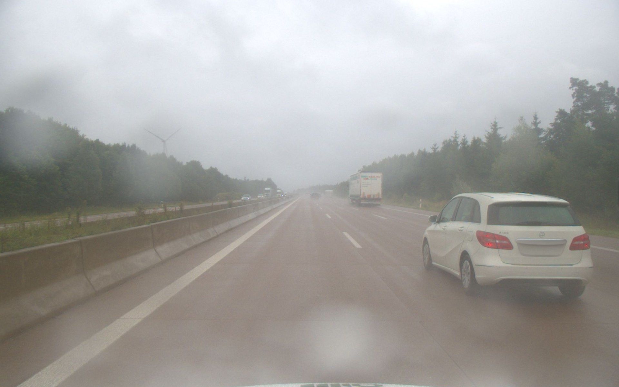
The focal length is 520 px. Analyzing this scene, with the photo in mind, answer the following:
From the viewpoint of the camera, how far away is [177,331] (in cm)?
567

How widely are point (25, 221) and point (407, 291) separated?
726 centimetres

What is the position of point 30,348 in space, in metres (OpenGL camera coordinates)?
(-2.74, -1.46, -5.03)

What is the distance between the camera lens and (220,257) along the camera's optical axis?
1230cm

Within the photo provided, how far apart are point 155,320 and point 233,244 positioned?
878 cm

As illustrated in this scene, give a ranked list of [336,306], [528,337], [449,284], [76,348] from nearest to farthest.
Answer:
[76,348] → [528,337] → [336,306] → [449,284]

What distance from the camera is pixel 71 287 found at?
6888mm

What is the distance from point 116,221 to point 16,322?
183 inches

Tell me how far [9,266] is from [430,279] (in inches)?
253

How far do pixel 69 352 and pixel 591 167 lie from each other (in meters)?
52.2

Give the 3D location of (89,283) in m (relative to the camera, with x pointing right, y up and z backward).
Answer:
(-3.20, -1.26, -7.40)

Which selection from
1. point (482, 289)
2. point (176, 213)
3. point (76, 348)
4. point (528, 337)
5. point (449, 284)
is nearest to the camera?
point (76, 348)

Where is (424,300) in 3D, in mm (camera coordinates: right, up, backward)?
(1594, -1511, -7519)

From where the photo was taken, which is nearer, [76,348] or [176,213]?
[76,348]

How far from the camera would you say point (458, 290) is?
26.9 ft

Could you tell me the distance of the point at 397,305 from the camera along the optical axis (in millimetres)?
7028

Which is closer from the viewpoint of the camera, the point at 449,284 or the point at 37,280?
the point at 37,280

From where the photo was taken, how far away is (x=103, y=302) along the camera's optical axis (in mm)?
7080

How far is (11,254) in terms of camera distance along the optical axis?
584cm

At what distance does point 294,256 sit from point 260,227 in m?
10.9

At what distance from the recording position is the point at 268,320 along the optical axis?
6.23 metres

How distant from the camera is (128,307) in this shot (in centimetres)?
687

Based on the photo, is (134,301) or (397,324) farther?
(134,301)
